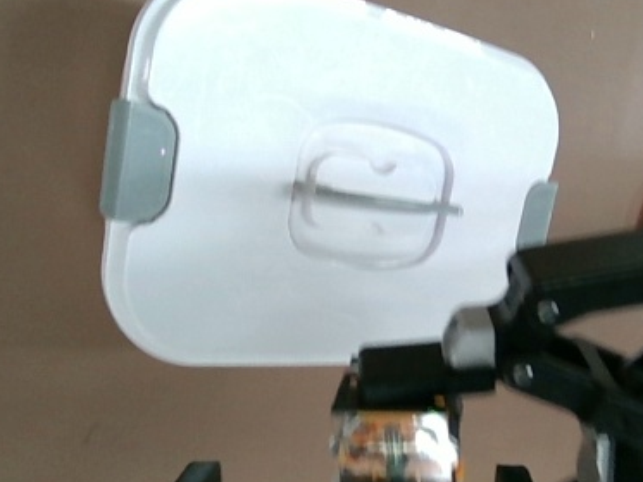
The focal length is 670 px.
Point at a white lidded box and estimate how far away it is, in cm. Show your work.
Position in the image: (274, 136)
Edge pixels: (276, 366), (373, 5)
Size in pixels = sqrt((373 - 276)^2 + (366 - 5)^2) = 374 px
Real size ≈ 23.9 cm
Depth = focal length * real size / size in pixels = 670 * 23.9 / 374 = 42.8 cm
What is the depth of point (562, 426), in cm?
87.8
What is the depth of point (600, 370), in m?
0.217
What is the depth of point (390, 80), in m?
0.435
